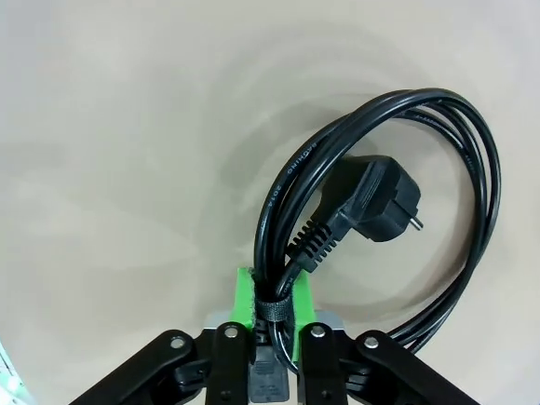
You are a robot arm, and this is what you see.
Let me know the depth of point x=505, y=136. Use mm. -> Somewhere near 166 mm.
Find the distance between point x=470, y=236 and the camera. Use mm. -> Looks like 184 mm.
Need depth of point x=93, y=17 from the camera. Use mm. -> Approximately 130 mm.
How far off is point x=150, y=300 from whoever took this picture, in mm? -> It's roughly 178 mm from the lens.
Does point x=117, y=276 sit beyond the 84 mm mark from the camera? Write 1 for yes and 0 for no. -> 1
distance camera point x=91, y=154
Use mm. -> Somewhere near 150 mm.
If I drew a straight line from point x=150, y=300 to point x=395, y=146, how long would it be, in mm? -> Just about 158 mm.
